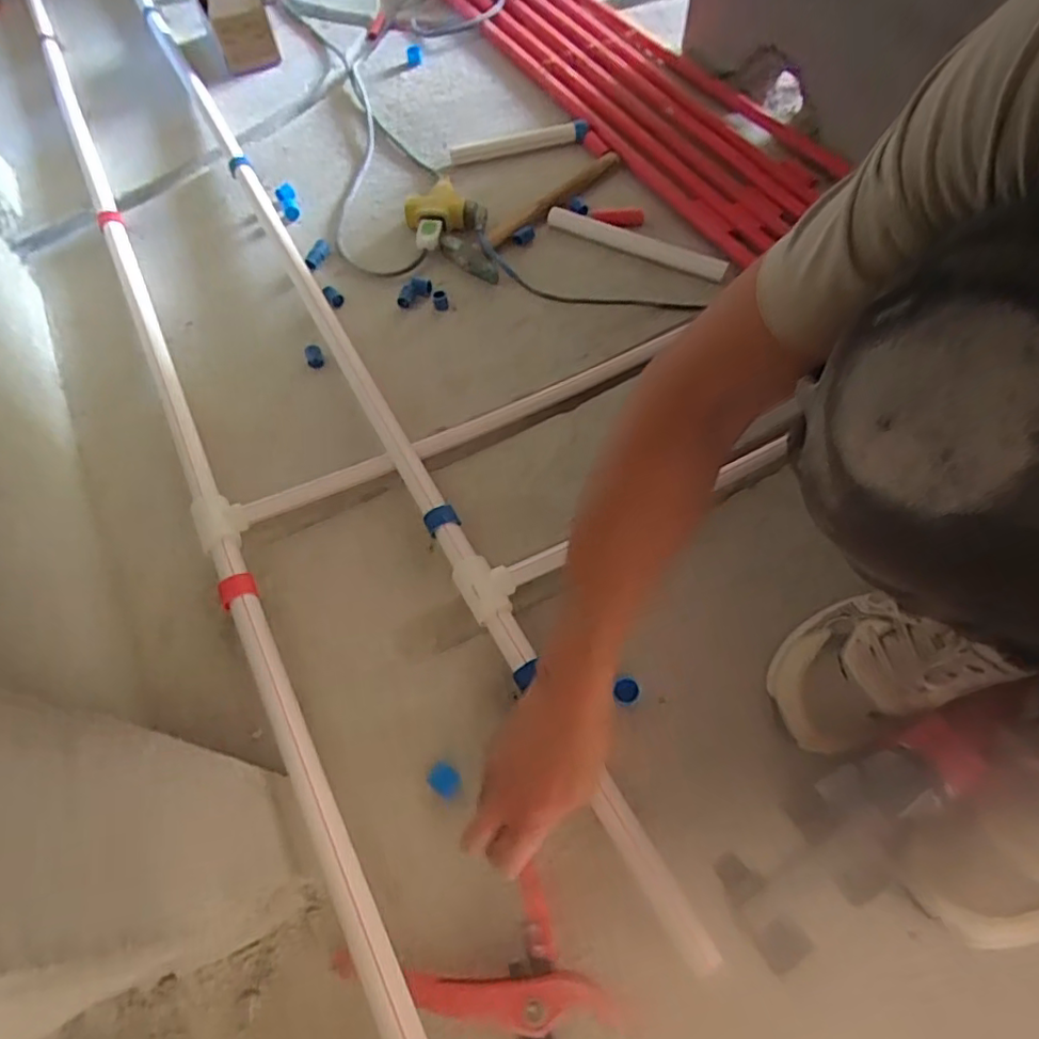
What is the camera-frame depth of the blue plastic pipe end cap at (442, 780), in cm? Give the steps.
Edges: (431, 767), (459, 793)
True size across the view ~ 3.3 cm
Size in pixels = sqrt((459 - 431)**2 + (793 - 767)**2) = 38 px
Focal length ~ 640 px
Distance = focal length * true size / size in pixels = 640 * 3.3 / 38 = 55.6 cm
